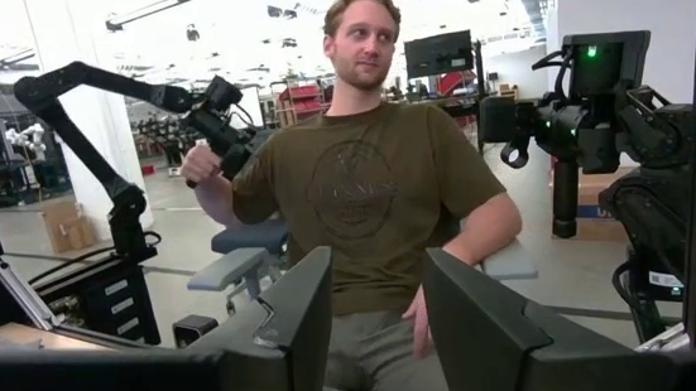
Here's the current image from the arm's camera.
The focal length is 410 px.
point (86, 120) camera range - 128 in.
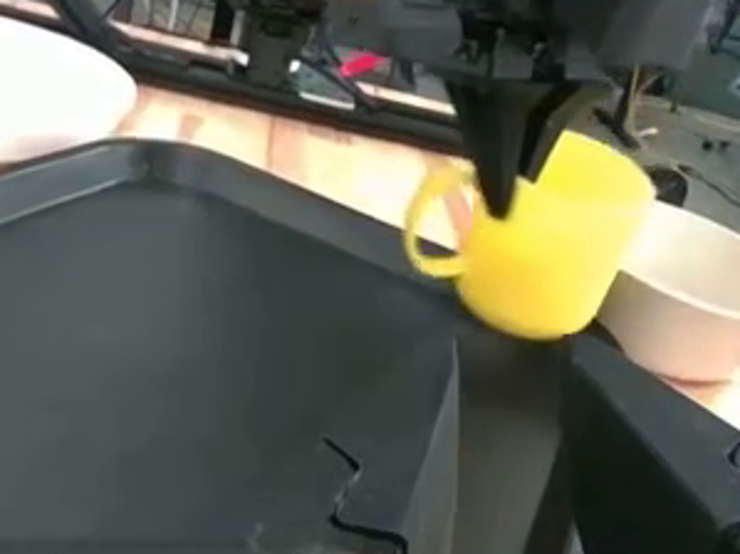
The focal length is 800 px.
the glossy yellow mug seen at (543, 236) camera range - 15 in.
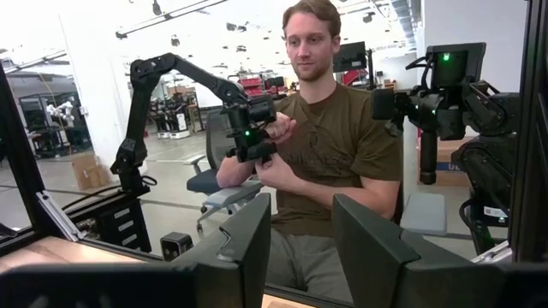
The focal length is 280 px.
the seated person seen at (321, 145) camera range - 25 in.
